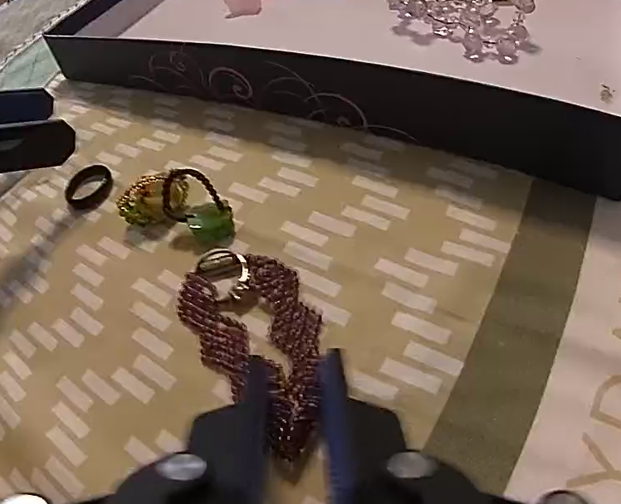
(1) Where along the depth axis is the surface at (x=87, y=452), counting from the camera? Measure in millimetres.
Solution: Close to 127 mm.
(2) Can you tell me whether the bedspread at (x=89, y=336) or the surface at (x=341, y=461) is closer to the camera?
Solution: The nearer one is the surface at (x=341, y=461).
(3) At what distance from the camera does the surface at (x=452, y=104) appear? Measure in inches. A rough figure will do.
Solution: 6 in, roughly.
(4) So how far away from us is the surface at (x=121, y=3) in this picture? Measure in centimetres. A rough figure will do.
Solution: Maybe 28 cm.
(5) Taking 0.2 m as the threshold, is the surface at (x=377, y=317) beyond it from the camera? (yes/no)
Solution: no
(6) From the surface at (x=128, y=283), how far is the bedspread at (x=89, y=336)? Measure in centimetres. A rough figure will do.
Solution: About 2 cm apart.
